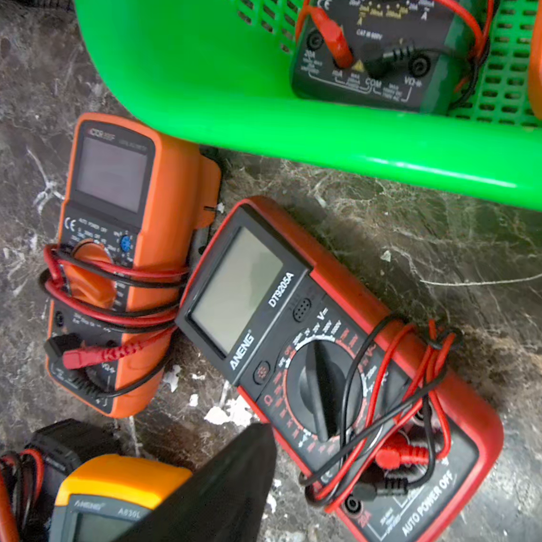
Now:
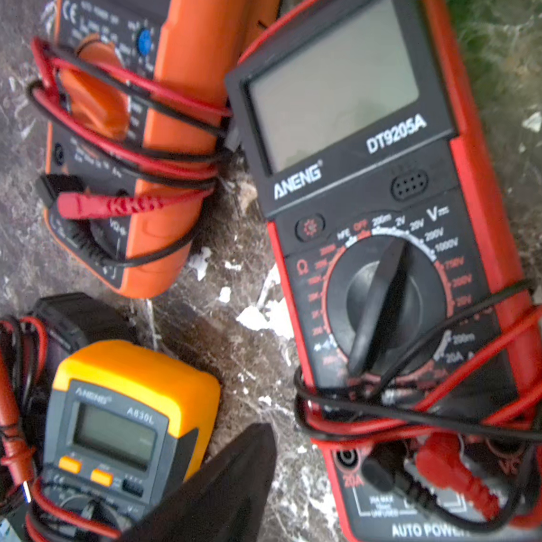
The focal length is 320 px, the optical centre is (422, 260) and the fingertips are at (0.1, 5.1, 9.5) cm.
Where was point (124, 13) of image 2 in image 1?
[110, 226]
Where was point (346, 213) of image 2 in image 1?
[277, 349]
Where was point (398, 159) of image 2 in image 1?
[289, 301]
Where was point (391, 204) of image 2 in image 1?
[298, 326]
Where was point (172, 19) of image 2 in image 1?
[144, 229]
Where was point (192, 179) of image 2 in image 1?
[162, 322]
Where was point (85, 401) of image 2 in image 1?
[82, 510]
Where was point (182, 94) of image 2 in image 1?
[152, 271]
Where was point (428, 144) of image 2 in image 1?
[300, 283]
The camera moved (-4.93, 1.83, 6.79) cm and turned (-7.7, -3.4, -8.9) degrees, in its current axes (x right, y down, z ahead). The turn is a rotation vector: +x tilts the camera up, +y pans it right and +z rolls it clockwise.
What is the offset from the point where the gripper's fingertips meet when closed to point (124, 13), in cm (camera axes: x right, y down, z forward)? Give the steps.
Match in image 1: (110, 226)
Lens distortion: small, but non-square pixels can throw off triangulation
Depth by eye: about 12.5 cm
Right of the camera: about -11.7 cm
Down from the camera: about -9.0 cm
From the fingertips = (right, down, depth) - fingertips = (-11.7, -9.0, 12.5) - (0.1, 5.1, 9.5) = (-11.8, -14.1, 3.0) cm
Would the fingertips close on that exact spot? no
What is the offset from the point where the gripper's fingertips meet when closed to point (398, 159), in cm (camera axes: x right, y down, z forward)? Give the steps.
Match in image 1: (289, 301)
Lens distortion: small
Without the rotation = (289, 301) rotated by (7.7, 3.4, 8.9) degrees = (310, 238)
Disparity in x = 310 - 398 = -88 px
Pixels from centre = 310 - 422 = -112 px
Depth = (focal length * move right - pixels from centre * move ahead) / disparity = (320 * (-4.93) - (-112) * 6.79) / (-88) = (-1577.6 - (-760.48)) / (-88) = -817.12 / (-88) = 9.3 cm
Right of the camera: about -0.7 cm
Down from the camera: about -2.7 cm
From the fingertips = (right, down, depth) - fingertips = (-0.7, -2.7, 9.3) - (0.1, 5.1, 9.5) = (-0.8, -7.8, -0.2) cm
Would the fingertips close on that exact spot? no
